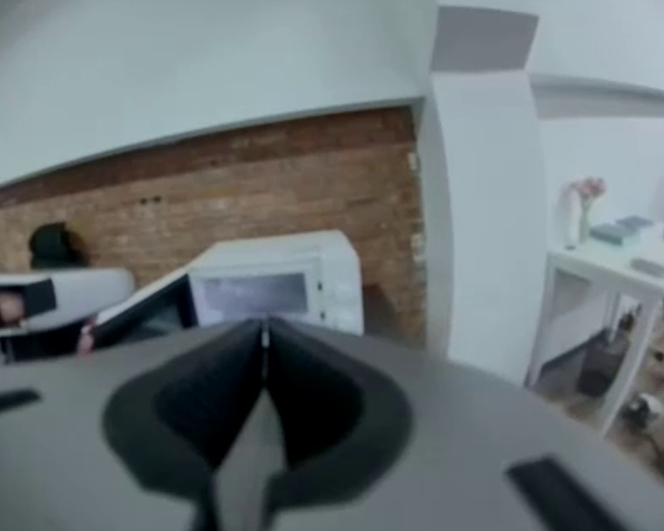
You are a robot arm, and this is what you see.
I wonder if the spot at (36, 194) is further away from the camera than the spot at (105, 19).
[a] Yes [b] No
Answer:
[a] Yes
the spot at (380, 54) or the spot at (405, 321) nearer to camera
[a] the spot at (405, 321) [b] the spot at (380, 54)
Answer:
[b] the spot at (380, 54)
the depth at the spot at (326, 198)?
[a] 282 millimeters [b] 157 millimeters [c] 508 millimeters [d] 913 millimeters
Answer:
[d] 913 millimeters
